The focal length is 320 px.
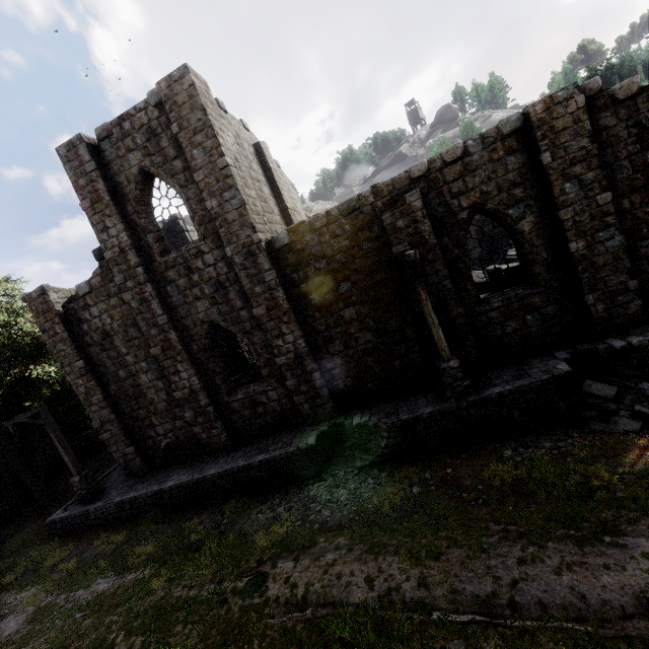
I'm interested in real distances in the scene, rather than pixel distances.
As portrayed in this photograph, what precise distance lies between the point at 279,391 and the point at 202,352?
3.43m

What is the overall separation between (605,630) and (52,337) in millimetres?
18480

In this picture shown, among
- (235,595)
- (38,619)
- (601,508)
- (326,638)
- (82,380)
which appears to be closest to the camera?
(326,638)

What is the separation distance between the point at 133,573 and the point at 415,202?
1415 centimetres

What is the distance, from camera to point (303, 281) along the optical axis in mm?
11523

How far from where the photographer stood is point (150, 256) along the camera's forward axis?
12.3m

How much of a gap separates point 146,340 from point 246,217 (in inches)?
262

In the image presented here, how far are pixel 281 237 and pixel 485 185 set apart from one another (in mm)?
6636

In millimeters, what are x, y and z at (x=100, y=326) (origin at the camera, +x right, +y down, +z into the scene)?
(-9286, 63, 13477)

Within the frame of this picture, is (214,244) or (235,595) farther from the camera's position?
(214,244)

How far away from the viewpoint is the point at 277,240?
11.3 m

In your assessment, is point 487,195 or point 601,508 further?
point 487,195

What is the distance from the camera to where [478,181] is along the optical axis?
32.3 ft

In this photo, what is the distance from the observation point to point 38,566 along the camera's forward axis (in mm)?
12312

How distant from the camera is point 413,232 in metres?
10.2

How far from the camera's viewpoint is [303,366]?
39.1 ft

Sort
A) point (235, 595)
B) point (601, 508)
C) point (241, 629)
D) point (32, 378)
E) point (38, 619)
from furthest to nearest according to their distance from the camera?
point (32, 378) → point (38, 619) → point (235, 595) → point (241, 629) → point (601, 508)

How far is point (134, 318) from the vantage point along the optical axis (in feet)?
43.0

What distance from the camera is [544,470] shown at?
734 centimetres

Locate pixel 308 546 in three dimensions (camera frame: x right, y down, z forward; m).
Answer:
(-0.40, 5.66, 8.29)

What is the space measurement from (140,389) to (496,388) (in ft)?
44.8

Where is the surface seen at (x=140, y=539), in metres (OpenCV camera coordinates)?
(-6.48, 7.58, 11.42)
